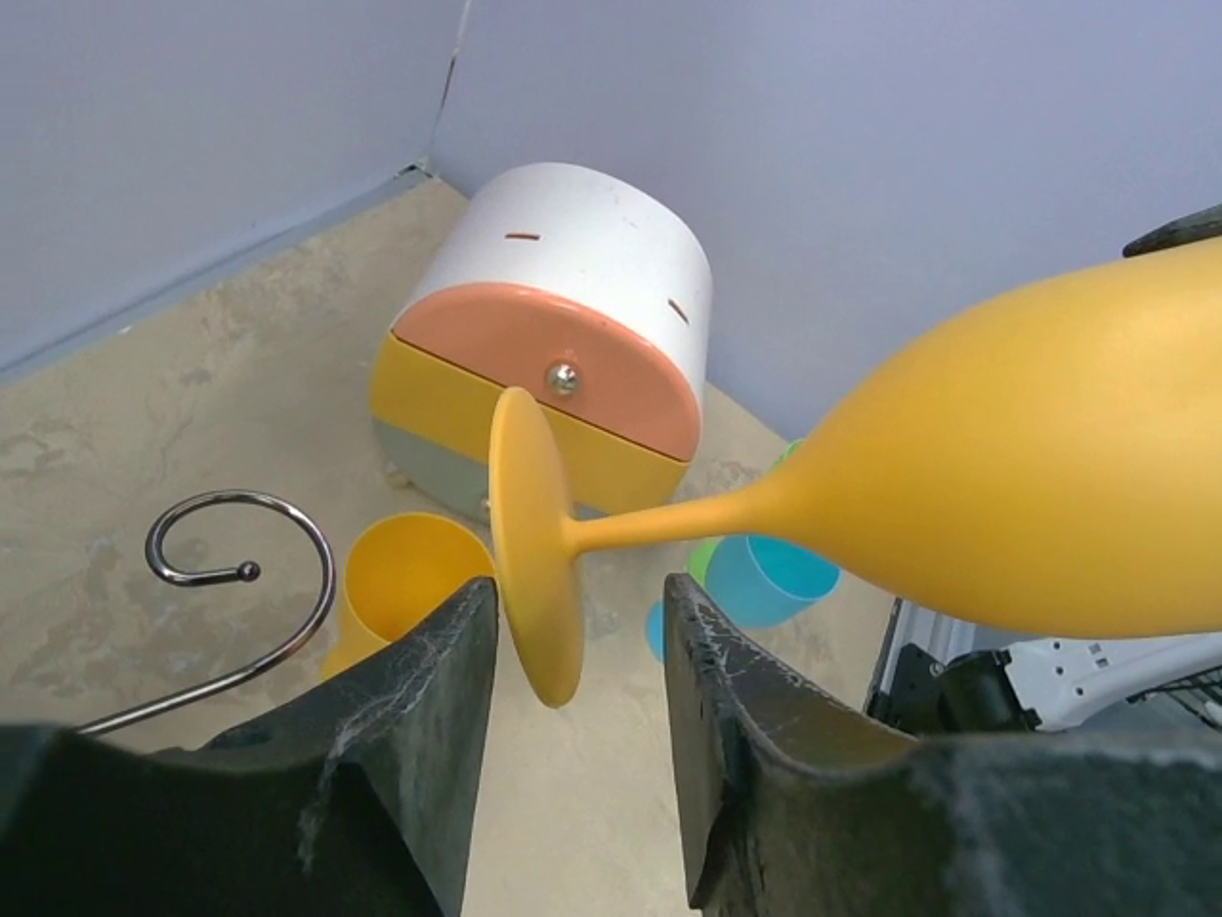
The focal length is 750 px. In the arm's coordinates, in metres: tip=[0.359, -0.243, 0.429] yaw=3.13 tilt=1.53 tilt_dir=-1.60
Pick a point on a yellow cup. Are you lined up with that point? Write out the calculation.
Yellow cup: pixel (413, 558)
Spot straight below the gripper: (559, 616)
Error right in the picture ≈ -0.008 m
Error up in the picture ≈ 0.168 m
Picture right, in the arm's axes = (cos(yaw), sin(yaw)) = (cos(3.13), sin(3.13)) = (-1.000, 0.012)
Picture up, in the arm's axes = (-sin(yaw), cos(yaw)) = (-0.012, -1.000)
Move = error right · picture right + error up · picture up = -0.008 · (-1.000, 0.012) + 0.168 · (-0.012, -1.000) = (0.006, -0.168) m
Goal = tip + move = (0.359, -0.243) + (0.006, -0.168) = (0.365, -0.411) m
Distance to move = √(0.006² + (-0.168)²) = 0.168 m
Lined up (within 0.02 m)? 0.168 ≥ 0.02, so no
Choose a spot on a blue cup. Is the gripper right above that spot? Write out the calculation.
Blue cup: pixel (760, 581)
Spot straight below the gripper: (559, 616)
Error right in the picture ≈ 0.222 m
Error up in the picture ≈ 0.191 m
Picture right, in the arm's axes = (cos(yaw), sin(yaw)) = (cos(3.13), sin(3.13)) = (-1.000, 0.012)
Picture up, in the arm's axes = (-sin(yaw), cos(yaw)) = (-0.012, -1.000)
Move = error right · picture right + error up · picture up = 0.222 · (-1.000, 0.012) + 0.191 · (-0.012, -1.000) = (-0.224, -0.188) m
Goal = tip + move = (0.359, -0.243) + (-0.224, -0.188) = (0.135, -0.431) m
Distance to move = √((-0.224)² + (-0.188)²) = 0.292 m
Lined up (within 0.02 m)? 0.292 ≥ 0.02, so no
